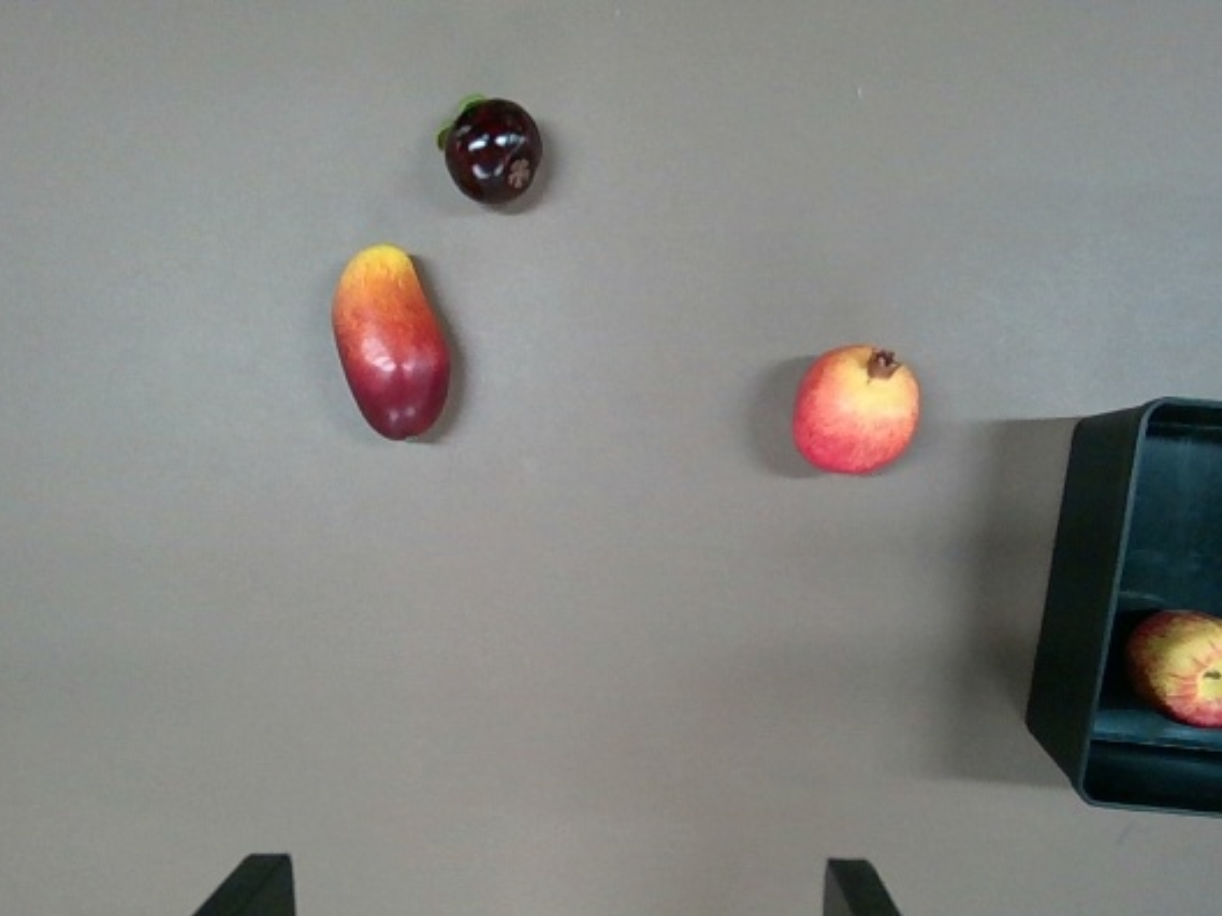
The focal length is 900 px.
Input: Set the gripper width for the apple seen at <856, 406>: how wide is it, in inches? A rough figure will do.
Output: ~3 in.
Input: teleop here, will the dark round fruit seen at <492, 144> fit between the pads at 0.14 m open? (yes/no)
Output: Yes.
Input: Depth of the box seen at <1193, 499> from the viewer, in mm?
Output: ~600 mm.
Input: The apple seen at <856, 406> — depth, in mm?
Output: ~532 mm.
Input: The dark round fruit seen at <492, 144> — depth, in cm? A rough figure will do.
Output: ~54 cm.
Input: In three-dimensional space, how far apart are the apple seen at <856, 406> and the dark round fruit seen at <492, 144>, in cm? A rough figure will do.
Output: ~27 cm.
